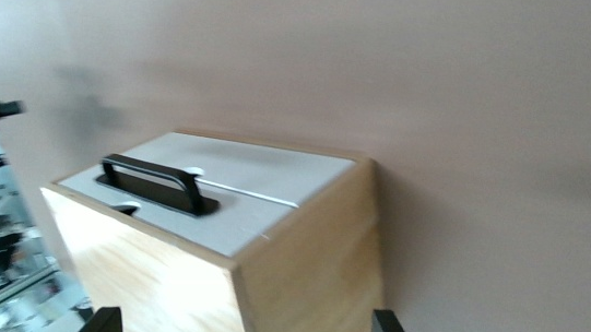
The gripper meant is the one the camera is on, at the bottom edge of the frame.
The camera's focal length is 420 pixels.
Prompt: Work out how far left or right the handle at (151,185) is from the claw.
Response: Left by 12.1 cm.

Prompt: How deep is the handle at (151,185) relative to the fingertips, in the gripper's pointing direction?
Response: Around 28.3 cm.

